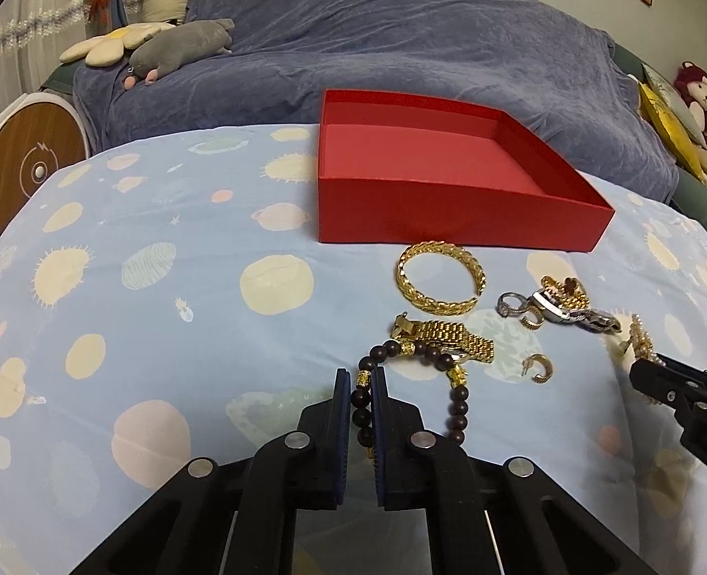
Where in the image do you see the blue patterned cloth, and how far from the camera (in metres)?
[159, 316], 0.162 metres

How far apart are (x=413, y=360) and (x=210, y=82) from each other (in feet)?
3.072

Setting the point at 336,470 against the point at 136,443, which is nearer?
the point at 336,470

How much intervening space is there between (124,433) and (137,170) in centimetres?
30.3

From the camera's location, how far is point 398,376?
0.481 ft

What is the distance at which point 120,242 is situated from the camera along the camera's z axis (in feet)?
0.675

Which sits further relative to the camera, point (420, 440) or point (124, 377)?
point (124, 377)

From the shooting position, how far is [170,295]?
0.570 feet

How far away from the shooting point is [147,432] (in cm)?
11.6

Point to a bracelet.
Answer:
(362, 418)

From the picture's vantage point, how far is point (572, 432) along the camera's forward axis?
0.124 m

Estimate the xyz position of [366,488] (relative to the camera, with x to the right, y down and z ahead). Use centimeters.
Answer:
(0.5, 8.2, 11.1)

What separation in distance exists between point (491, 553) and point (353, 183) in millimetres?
176

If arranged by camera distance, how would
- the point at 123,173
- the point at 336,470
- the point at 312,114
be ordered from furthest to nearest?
1. the point at 312,114
2. the point at 123,173
3. the point at 336,470

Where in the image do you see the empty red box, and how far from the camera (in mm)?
[463, 214], 195 mm

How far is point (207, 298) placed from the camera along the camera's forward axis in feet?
0.569

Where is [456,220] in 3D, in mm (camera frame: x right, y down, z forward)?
(68, -45, 198)

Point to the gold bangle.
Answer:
[441,278]

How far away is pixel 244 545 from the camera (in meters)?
0.038

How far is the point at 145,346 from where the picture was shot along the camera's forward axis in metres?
0.149

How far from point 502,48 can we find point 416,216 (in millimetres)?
1222
